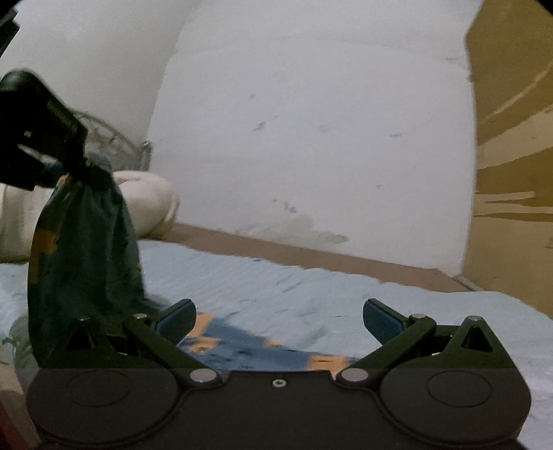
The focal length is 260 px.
Give me the depth of the surface at (300, 120).
A: 6.82 m
B: 1.52 m
C: 14.47 m
D: 3.22 m

B

Give me the depth of the surface at (317, 188).
A: 2.66 m
B: 8.11 m
C: 1.52 m
D: 4.64 m

C

Give me the depth of the surface at (240, 180).
A: 3.60 m
B: 2.44 m
C: 1.65 m
D: 1.12 m

C

Give me the depth of the surface at (321, 342).
A: 2.66 m
B: 0.31 m
C: 0.64 m
D: 1.30 m

B

Give me the depth of the surface at (369, 226).
A: 0.69 m
B: 1.46 m

B

Give me the depth of the surface at (365, 190).
A: 5.41 m
B: 2.80 m
C: 10.47 m
D: 1.45 m

D

how far away is the surface at (455, 51) from the camera in this shot
A: 0.34 m
B: 0.63 m
C: 0.18 m
D: 1.16 m

D

